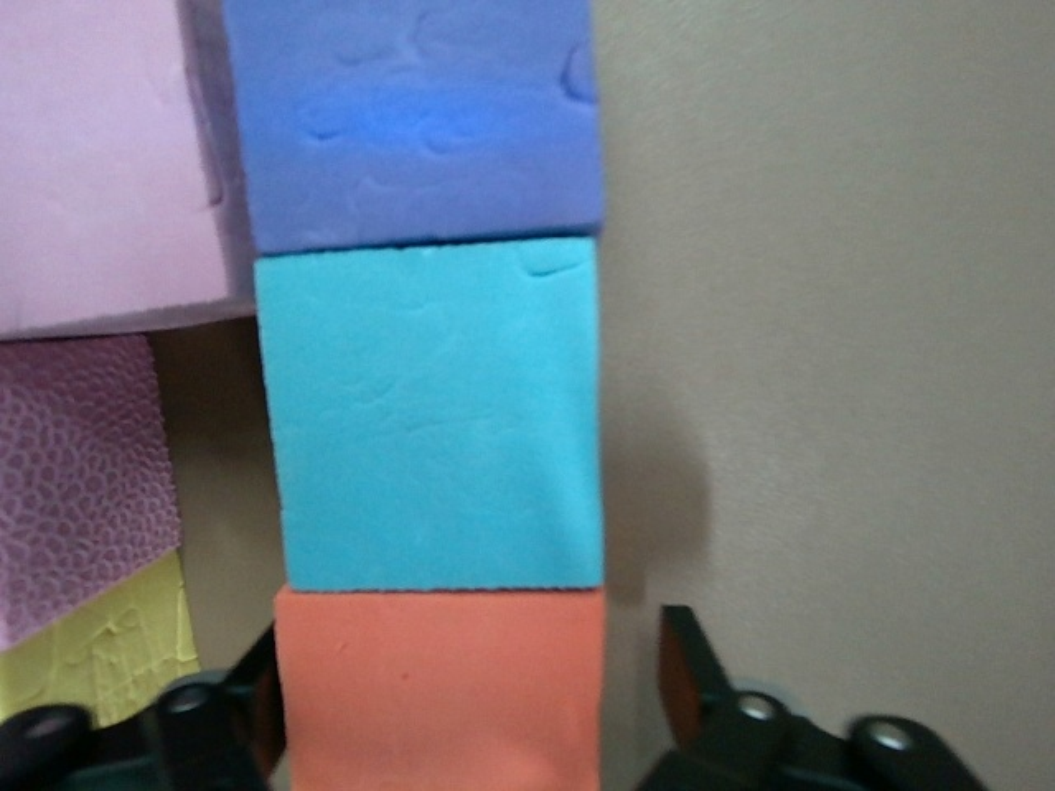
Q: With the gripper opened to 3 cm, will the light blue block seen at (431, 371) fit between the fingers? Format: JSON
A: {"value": false}
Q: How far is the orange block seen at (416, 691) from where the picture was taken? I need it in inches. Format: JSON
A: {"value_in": 4.6}
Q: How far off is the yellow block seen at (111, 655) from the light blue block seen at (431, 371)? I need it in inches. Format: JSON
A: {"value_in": 4.5}
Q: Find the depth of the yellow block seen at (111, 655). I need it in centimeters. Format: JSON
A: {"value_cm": 15.1}
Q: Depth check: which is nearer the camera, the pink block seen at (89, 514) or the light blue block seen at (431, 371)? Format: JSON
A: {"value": "light blue block"}
